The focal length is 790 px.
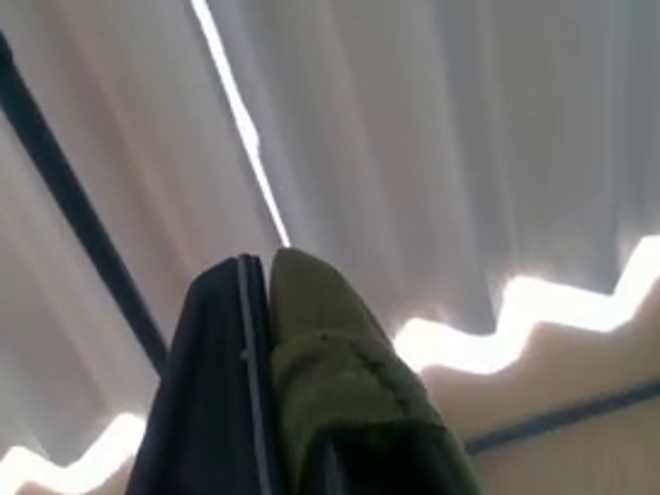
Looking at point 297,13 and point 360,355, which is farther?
point 297,13

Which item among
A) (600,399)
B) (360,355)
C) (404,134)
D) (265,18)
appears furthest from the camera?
(600,399)

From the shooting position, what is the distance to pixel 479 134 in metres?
0.942

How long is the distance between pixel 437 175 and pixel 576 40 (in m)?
0.193

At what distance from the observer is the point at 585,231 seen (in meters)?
1.081

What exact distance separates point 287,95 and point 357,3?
111 millimetres

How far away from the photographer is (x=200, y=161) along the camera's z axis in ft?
2.869

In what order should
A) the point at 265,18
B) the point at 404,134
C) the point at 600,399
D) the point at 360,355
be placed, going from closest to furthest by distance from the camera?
the point at 360,355 < the point at 265,18 < the point at 404,134 < the point at 600,399

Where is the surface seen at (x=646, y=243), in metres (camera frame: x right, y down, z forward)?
(0.416, -0.003, 1.165)

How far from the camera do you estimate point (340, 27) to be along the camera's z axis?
32.76 inches

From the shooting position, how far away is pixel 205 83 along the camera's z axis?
0.803 m

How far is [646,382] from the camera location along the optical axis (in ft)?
3.612

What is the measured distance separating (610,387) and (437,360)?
224 millimetres

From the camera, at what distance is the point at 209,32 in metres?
0.770

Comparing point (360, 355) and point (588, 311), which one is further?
point (588, 311)

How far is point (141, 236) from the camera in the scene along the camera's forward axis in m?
0.946

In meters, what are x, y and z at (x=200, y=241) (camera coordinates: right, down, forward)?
(-0.160, -0.010, 0.969)

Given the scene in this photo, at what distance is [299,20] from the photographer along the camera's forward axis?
811mm

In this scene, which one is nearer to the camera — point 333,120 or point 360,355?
point 360,355

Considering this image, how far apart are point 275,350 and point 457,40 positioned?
2.609ft

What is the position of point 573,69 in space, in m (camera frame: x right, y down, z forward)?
(0.247, -0.185, 0.911)

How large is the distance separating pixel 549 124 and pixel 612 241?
0.696 ft

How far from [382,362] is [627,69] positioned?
2.940 ft
